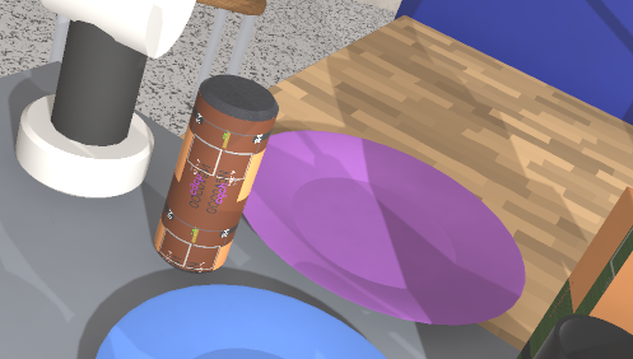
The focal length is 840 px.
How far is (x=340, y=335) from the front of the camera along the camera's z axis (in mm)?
554

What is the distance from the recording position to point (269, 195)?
0.68 metres

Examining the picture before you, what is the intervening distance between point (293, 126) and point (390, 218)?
5.91 inches

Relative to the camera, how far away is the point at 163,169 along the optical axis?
0.67 meters

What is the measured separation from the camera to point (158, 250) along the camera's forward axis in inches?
22.70

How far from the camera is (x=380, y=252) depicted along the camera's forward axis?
0.67 meters

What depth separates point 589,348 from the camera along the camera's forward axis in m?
0.49

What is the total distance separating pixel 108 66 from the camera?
57.1 cm

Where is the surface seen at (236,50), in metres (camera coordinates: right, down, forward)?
(-0.175, -0.282, 1.815)

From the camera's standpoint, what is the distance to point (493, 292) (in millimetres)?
661

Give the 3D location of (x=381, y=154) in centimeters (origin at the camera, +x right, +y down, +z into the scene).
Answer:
(6.0, -2.3, 78.9)

